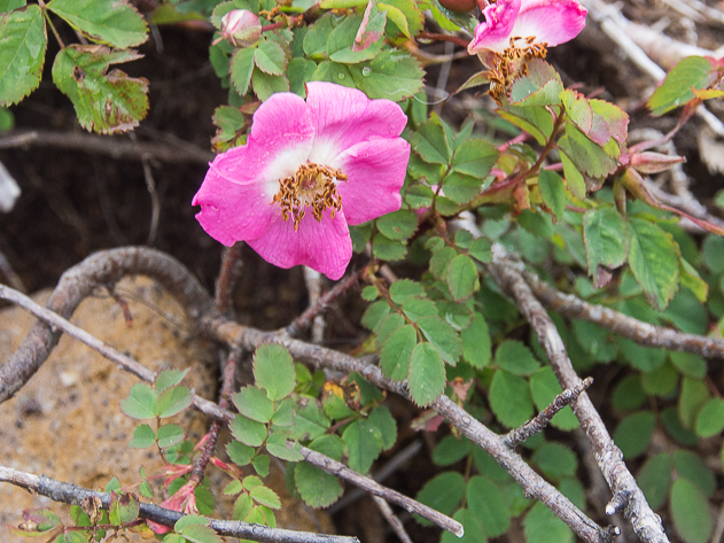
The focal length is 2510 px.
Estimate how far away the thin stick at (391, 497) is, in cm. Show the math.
Edge pixels: (300, 450), (463, 531)
Physical size ≈ 3.7 cm
Size in pixels = √((463 − 300)² + (531 − 450)²) = 182 px
Depth = focal length × physical size / size in pixels = 2510 × 3.7 / 182 = 51.0 cm
